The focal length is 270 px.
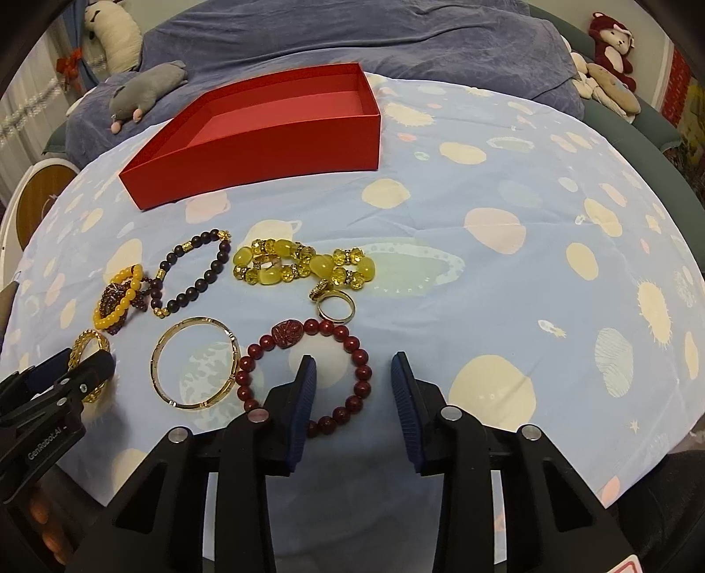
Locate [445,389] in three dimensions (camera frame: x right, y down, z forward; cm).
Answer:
(4.2, 4.3, 11.7)

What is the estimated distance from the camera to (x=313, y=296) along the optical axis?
139mm

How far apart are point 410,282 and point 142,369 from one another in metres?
0.171

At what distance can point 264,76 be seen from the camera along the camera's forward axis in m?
0.284

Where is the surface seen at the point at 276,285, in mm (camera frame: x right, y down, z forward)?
(-44, -6, 152)

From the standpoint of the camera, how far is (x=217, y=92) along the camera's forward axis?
28.9 centimetres

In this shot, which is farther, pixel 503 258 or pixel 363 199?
pixel 363 199

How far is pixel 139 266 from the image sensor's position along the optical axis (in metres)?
0.150

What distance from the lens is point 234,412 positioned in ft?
0.379

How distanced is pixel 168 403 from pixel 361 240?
150mm

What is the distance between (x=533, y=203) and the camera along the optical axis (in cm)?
18.1

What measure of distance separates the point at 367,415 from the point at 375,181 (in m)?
0.163

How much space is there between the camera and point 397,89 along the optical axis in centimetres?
32.0

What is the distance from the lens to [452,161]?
0.210 m

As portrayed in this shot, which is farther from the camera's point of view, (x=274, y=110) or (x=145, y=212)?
(x=274, y=110)

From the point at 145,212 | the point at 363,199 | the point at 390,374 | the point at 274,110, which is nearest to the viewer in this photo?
the point at 390,374

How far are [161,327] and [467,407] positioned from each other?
17.9 cm

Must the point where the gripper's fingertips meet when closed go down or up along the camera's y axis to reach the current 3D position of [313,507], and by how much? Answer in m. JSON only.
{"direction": "down", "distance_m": 0.055}

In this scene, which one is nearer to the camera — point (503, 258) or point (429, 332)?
point (429, 332)

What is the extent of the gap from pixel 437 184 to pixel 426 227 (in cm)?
5.2

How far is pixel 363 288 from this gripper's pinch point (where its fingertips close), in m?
0.045

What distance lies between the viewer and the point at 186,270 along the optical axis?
0.162 metres

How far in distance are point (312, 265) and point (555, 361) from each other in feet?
0.474

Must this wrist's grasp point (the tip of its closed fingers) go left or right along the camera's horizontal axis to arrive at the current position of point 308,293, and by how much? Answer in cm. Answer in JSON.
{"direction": "left", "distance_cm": 2.6}

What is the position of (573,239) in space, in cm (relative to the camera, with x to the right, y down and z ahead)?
(17.3, -4.5, 16.1)

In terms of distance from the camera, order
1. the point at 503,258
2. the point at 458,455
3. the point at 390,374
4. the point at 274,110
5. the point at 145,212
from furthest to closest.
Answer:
1. the point at 274,110
2. the point at 145,212
3. the point at 503,258
4. the point at 390,374
5. the point at 458,455

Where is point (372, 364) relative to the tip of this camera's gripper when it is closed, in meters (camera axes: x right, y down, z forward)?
(0.007, -0.005, -0.004)
